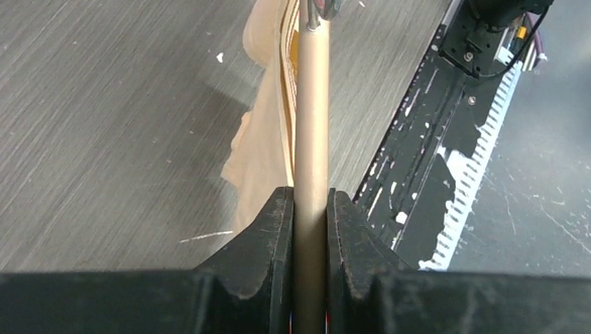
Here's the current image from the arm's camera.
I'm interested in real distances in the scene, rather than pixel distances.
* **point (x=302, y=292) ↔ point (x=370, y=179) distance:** 14.1 inches.
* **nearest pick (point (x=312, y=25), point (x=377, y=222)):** Point (x=312, y=25).
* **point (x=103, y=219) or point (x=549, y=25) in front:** Point (x=103, y=219).
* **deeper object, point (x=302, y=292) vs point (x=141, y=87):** Point (x=141, y=87).
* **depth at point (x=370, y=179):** 18.3 inches.
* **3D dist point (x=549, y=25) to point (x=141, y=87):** 21.8 inches.
